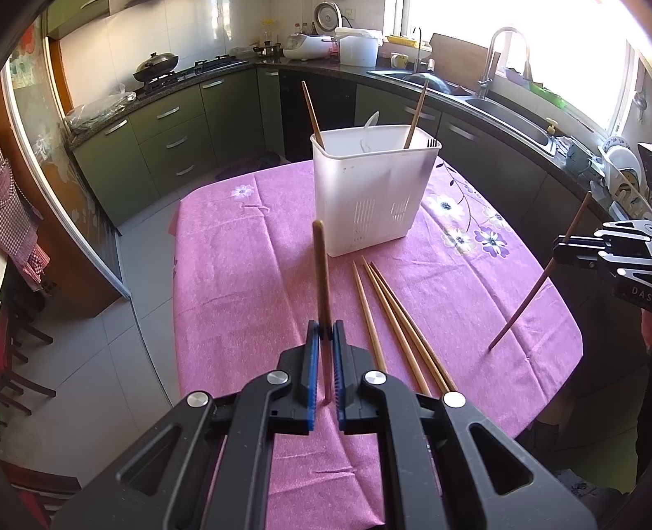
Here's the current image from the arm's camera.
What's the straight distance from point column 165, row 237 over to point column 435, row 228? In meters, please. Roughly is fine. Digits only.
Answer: 1.51
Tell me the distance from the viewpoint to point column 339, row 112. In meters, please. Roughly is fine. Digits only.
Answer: 1.04
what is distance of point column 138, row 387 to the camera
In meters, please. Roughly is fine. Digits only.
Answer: 0.81
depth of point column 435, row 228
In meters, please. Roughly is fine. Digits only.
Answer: 0.39
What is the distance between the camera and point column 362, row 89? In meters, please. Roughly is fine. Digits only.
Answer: 0.86
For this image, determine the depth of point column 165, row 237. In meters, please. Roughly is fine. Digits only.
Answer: 1.34
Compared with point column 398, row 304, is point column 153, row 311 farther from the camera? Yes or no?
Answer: yes
